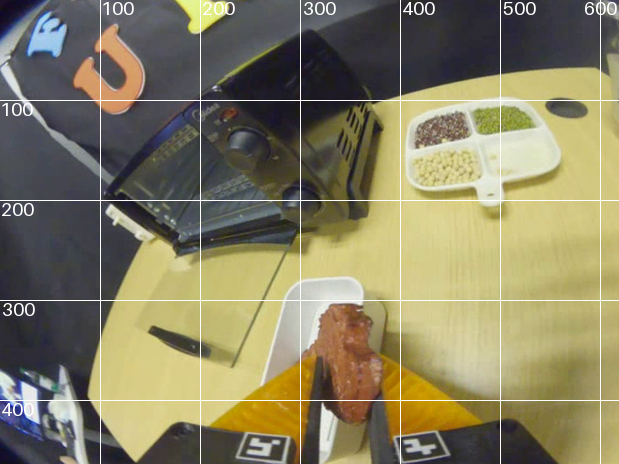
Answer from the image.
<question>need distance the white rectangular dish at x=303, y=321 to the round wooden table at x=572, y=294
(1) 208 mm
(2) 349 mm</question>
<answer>(1) 208 mm</answer>
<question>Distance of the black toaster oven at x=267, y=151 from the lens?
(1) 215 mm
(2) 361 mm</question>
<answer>(1) 215 mm</answer>
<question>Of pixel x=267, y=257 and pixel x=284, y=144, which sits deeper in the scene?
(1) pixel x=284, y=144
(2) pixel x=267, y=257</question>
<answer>(2) pixel x=267, y=257</answer>
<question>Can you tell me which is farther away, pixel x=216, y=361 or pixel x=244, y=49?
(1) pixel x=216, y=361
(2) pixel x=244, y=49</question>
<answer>(2) pixel x=244, y=49</answer>
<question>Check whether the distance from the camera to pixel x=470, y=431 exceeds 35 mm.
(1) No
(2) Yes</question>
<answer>(2) Yes</answer>
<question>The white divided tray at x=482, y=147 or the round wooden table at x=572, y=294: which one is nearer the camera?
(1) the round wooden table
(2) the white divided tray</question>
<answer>(1) the round wooden table</answer>
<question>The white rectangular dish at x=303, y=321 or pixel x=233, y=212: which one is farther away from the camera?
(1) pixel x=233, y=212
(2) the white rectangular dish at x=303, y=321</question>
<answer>(1) pixel x=233, y=212</answer>
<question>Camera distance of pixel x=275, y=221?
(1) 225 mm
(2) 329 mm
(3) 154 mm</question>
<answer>(2) 329 mm</answer>
